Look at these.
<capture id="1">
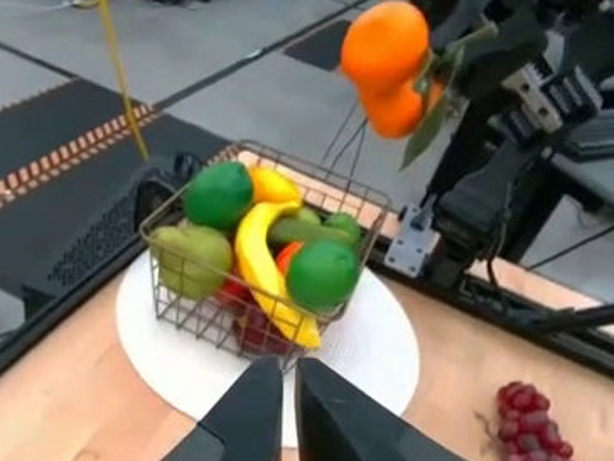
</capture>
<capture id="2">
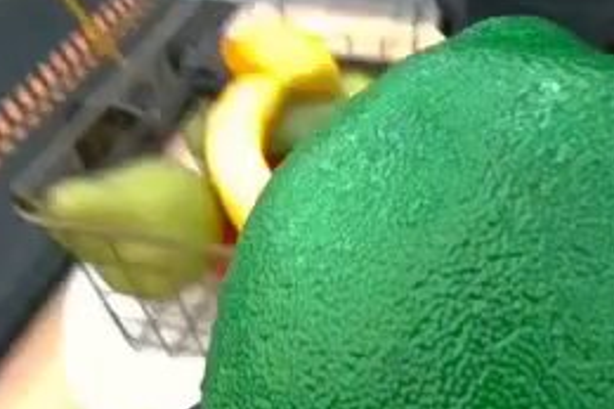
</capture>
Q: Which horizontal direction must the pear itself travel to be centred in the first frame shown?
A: right
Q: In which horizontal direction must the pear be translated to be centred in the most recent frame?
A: right
